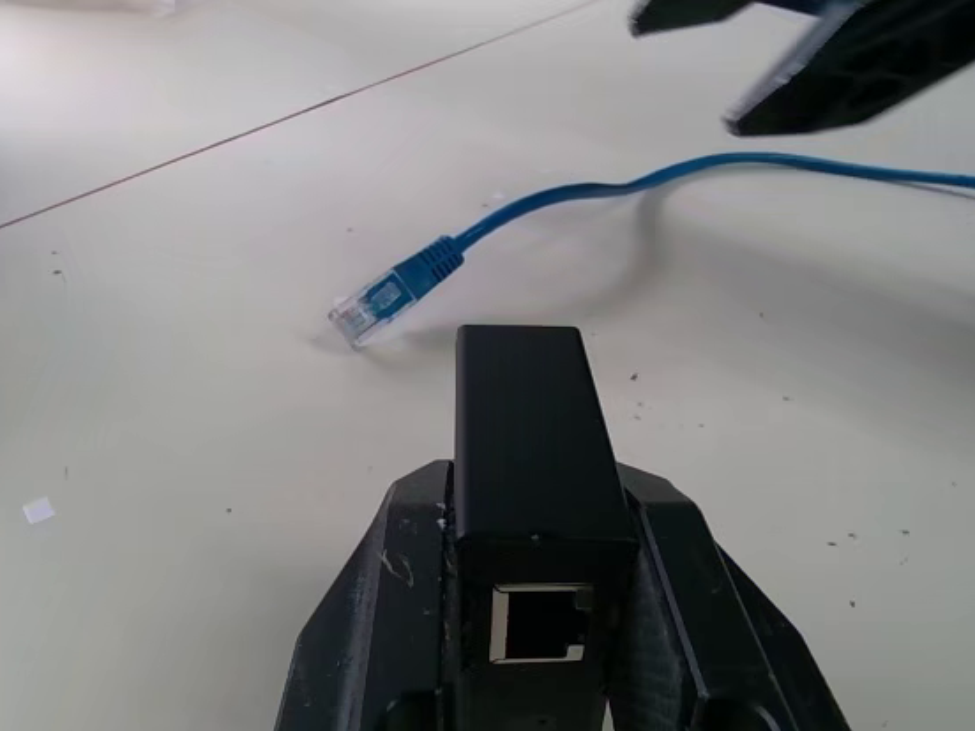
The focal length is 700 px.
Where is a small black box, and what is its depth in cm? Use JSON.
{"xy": [546, 546], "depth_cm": 6.8}
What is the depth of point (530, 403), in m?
0.084
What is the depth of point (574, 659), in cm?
7.6
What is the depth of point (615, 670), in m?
0.074
